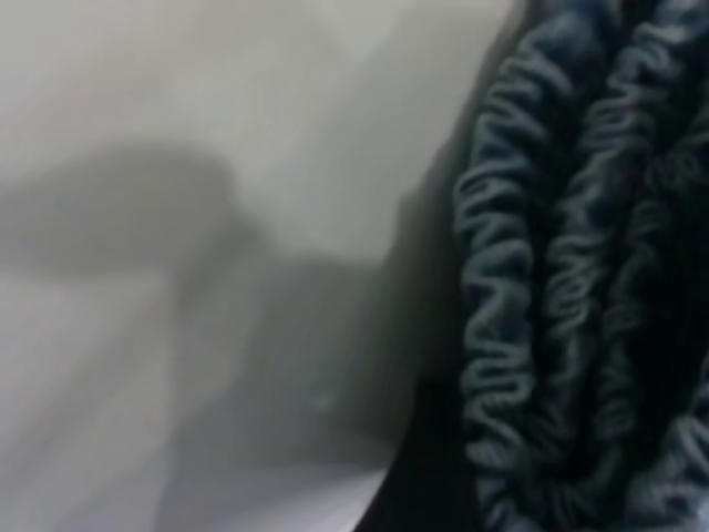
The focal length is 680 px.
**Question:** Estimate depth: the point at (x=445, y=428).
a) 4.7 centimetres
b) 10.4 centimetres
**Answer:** b

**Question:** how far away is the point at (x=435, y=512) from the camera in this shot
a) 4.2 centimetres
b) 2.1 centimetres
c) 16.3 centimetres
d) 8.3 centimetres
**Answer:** d

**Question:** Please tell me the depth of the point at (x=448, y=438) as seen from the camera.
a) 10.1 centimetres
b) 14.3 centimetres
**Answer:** a

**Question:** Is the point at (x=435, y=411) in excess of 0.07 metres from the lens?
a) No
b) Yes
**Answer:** b

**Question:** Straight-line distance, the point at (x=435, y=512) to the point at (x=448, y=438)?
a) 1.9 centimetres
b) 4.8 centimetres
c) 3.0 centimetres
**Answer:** a

